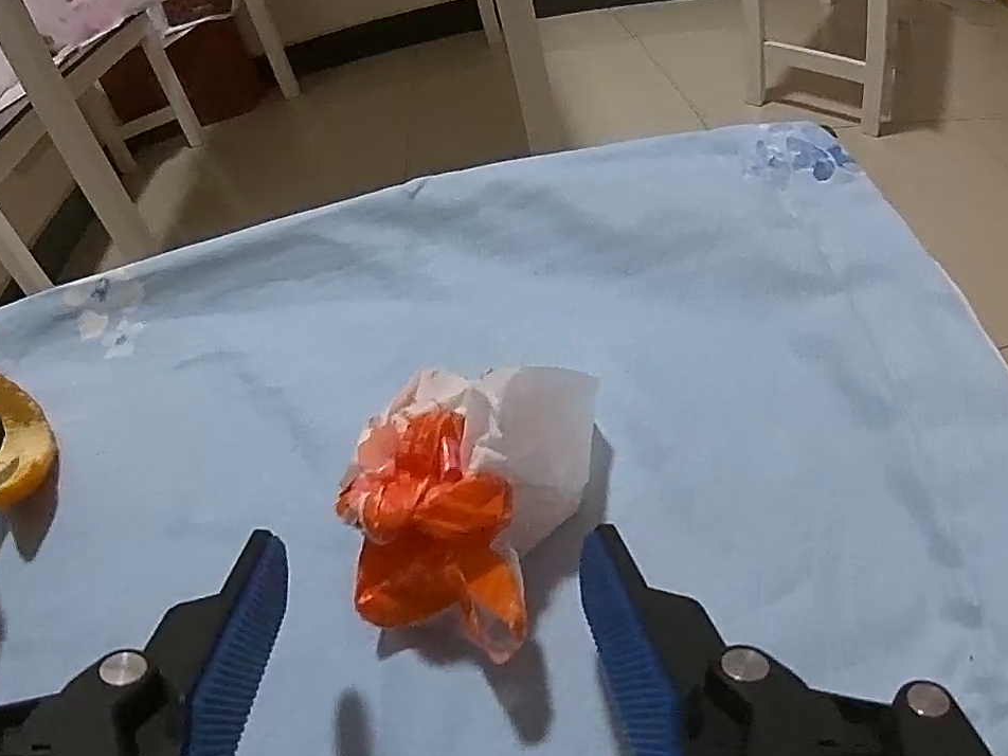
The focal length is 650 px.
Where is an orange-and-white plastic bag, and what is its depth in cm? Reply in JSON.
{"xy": [463, 473], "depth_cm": 13.0}
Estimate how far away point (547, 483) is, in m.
0.14
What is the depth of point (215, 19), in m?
1.52
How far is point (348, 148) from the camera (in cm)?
139.4
